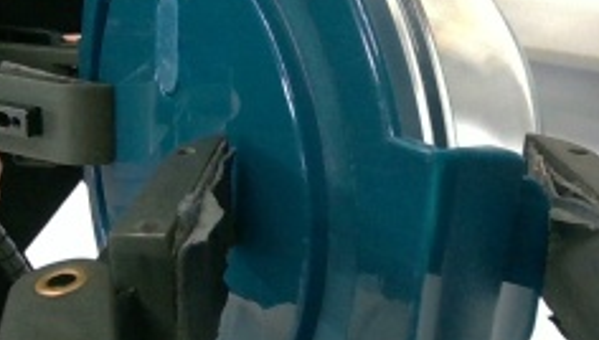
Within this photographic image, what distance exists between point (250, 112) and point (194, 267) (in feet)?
0.102

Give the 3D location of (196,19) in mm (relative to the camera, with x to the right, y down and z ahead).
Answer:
(-20, -29, 106)

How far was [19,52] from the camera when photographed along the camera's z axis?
213 mm

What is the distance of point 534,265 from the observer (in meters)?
0.079

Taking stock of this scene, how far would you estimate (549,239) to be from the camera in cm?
7.9

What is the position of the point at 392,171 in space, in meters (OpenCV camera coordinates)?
(0.011, 0.000, 0.067)

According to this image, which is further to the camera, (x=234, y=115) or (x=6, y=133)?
(x=6, y=133)

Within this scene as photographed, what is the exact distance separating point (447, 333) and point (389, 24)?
40 millimetres

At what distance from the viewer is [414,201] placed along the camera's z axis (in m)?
0.065

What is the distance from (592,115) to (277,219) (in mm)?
223

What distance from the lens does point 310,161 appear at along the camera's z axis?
0.259ft

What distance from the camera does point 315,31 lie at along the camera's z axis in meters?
0.077

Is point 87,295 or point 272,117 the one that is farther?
point 272,117

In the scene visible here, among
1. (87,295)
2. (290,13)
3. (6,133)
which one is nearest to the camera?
(87,295)

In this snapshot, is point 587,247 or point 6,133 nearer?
point 587,247

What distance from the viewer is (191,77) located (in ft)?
0.370

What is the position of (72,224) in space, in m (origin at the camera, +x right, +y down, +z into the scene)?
(-0.195, 0.046, 0.489)

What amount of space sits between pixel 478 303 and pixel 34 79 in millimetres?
137

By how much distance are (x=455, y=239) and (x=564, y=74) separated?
248mm

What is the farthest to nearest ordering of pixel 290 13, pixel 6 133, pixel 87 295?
pixel 6 133 → pixel 290 13 → pixel 87 295

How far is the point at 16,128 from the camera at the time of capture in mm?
156

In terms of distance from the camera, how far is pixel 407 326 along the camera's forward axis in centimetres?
6.9

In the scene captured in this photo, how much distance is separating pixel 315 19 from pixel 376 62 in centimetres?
1.4
